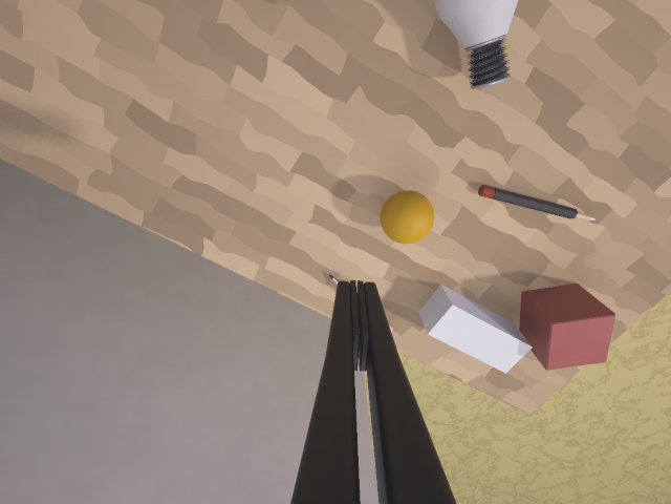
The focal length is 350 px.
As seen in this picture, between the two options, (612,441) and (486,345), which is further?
(612,441)

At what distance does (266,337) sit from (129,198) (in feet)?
1.728

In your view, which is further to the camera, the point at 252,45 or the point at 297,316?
the point at 297,316

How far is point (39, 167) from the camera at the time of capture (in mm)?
282

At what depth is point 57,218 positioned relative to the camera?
0.720m

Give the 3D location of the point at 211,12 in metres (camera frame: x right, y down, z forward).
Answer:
(-0.085, -0.163, 0.240)

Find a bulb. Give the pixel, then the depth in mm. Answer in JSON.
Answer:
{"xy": [480, 35], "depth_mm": 214}

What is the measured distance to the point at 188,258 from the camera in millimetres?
845

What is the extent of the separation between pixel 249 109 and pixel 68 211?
70.6 cm

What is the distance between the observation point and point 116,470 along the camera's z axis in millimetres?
428

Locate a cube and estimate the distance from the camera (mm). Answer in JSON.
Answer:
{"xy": [565, 326], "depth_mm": 292}

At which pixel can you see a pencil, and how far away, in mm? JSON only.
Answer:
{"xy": [532, 203], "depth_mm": 291}

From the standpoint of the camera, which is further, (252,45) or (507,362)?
(507,362)

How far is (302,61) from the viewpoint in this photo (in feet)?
0.830

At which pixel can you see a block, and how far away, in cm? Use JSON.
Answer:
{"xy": [473, 329], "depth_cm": 31.3}

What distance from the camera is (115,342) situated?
56.5 centimetres

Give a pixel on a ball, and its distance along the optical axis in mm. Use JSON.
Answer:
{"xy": [407, 216], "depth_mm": 261}

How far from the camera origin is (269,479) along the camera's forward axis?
519 millimetres

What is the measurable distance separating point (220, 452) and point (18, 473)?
0.743 feet

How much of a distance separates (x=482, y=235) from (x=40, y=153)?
37.1cm

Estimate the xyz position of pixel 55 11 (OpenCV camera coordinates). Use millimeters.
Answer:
(-190, -163, 238)

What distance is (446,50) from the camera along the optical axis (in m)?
0.251
